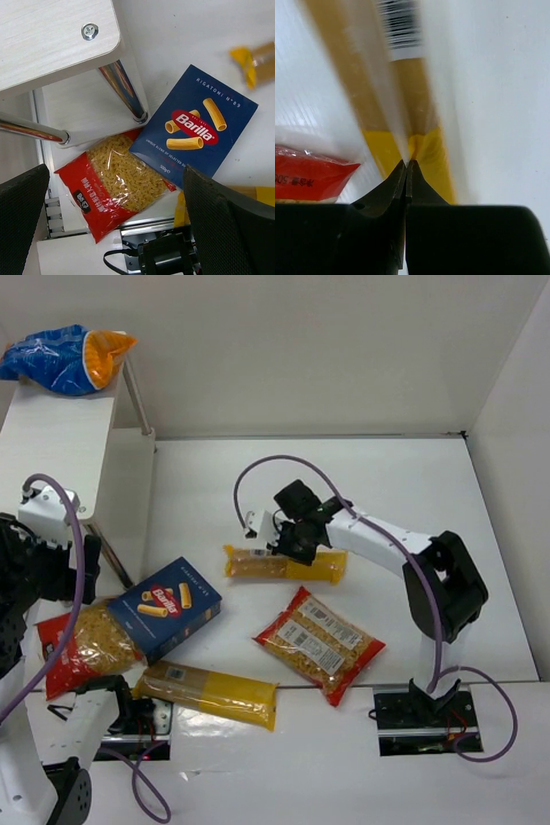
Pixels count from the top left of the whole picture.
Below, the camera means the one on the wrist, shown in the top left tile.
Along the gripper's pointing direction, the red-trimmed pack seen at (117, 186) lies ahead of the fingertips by 14 cm.
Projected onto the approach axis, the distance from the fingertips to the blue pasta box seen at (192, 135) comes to 17 cm.
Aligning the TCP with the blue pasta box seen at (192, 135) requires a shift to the right.
